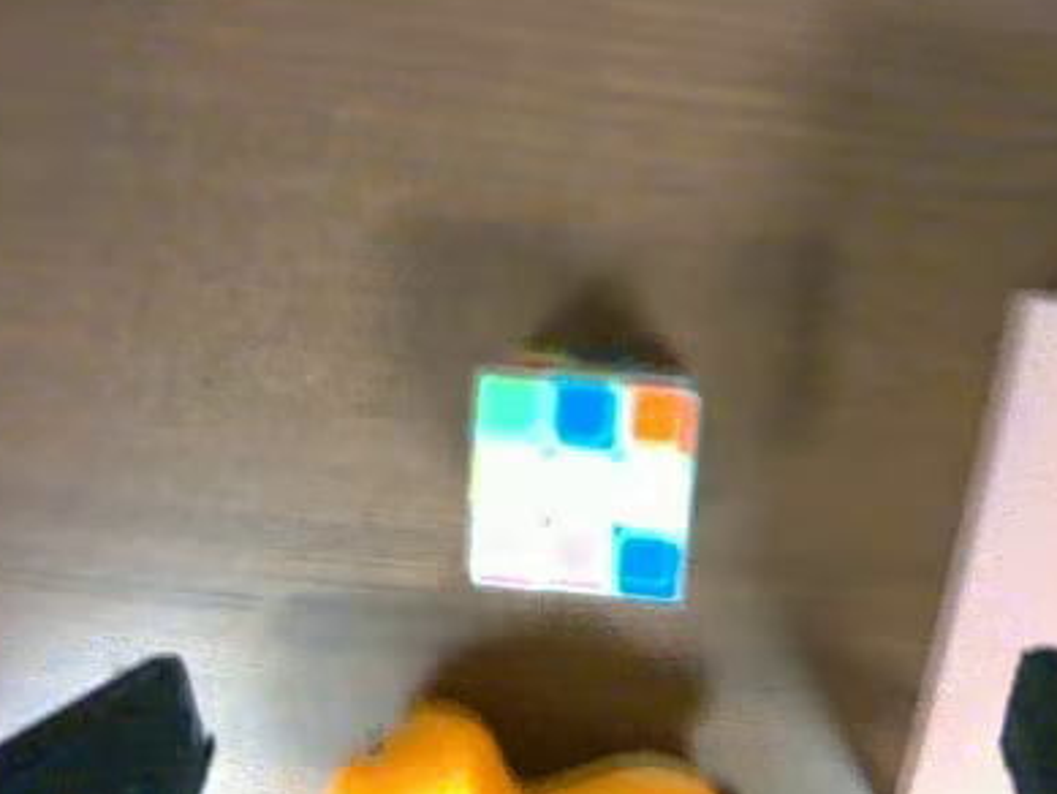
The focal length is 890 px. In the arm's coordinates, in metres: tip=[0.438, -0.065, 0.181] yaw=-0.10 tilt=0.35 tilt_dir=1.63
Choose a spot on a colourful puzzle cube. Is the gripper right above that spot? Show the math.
Colourful puzzle cube: at (585, 430)
Where the gripper would land: (641, 468)
Offset right in the image: about -0.015 m
Offset up in the image: about 0.010 m
Image right, in the arm's axes = (cos(yaw), sin(yaw)) = (cos(-0.10), sin(-0.10)) = (0.995, -0.100)
Image up, in the arm's axes = (-sin(yaw), cos(yaw)) = (0.100, 0.995)
Move = offset right * image right + offset up * image up = -0.015 * (0.995, -0.100) + 0.010 * (0.100, 0.995) = (-0.014, 0.011) m
Target = tip + move = (0.438, -0.065) + (-0.014, 0.011) = (0.424, -0.054) m
Length of the move = sqrt((-0.014)^2 + 0.011^2) = 0.018 m
Lined up (within 0.02 m)? 0.018 < 0.02, so yes
